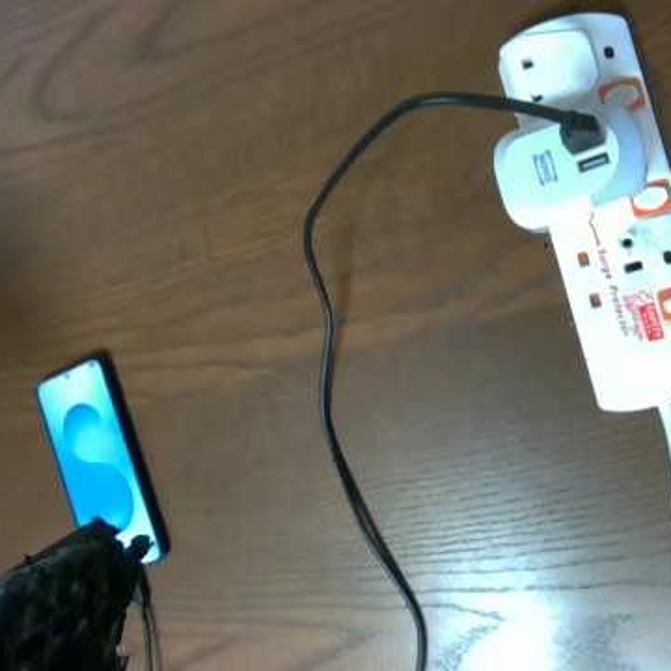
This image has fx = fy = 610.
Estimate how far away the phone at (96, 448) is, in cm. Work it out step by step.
Actual size ≈ 14.0 cm
Opposite edges: (70, 365), (126, 543)
Size in pixels = √((126 - 70)² + (543 - 365)²) = 187 px
Distance from the camera = focal length · actual size / size in pixels = 610 · 14.0 / 187 = 45.7 cm
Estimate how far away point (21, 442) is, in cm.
48.9
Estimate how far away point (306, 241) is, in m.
0.40
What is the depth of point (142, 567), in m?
0.45
